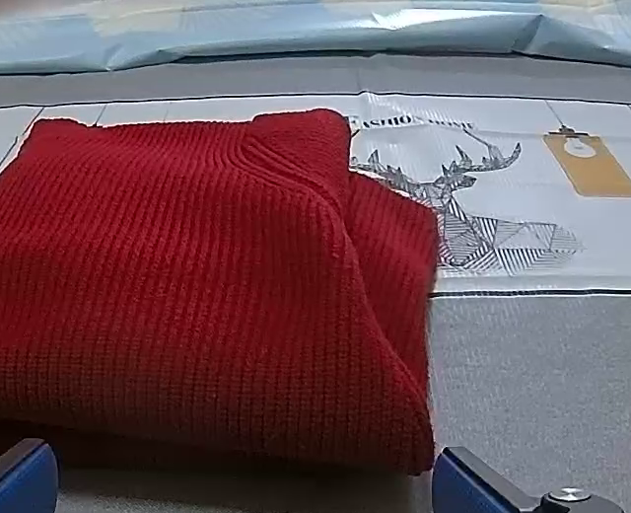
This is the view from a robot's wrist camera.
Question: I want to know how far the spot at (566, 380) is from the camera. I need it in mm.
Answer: about 389 mm

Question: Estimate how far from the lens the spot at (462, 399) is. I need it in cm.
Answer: about 37.9 cm

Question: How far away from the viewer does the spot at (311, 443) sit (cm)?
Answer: about 29.9 cm

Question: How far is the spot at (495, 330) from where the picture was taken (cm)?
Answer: about 42.6 cm

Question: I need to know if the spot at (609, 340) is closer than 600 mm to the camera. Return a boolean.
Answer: true

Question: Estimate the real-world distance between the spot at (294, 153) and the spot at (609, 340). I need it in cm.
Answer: about 22.0 cm

